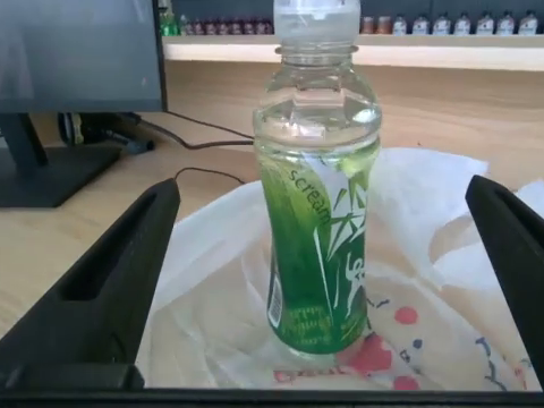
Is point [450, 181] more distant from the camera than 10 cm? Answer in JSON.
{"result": true}
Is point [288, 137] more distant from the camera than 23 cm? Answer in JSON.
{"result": false}
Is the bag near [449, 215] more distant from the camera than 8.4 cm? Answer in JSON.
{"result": true}
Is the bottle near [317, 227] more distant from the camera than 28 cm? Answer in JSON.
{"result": false}
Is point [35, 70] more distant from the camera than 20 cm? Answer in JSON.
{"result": true}
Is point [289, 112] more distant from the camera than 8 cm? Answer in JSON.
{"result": true}
